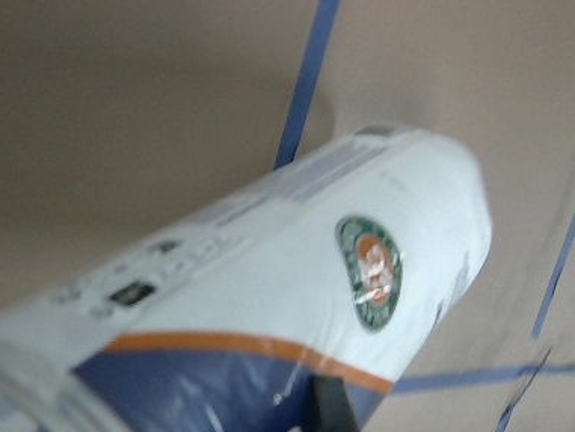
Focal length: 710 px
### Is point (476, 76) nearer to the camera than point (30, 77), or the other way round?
It looks like point (30, 77) is nearer.

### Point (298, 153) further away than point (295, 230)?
Yep.

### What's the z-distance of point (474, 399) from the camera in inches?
Maybe 17.3 inches.

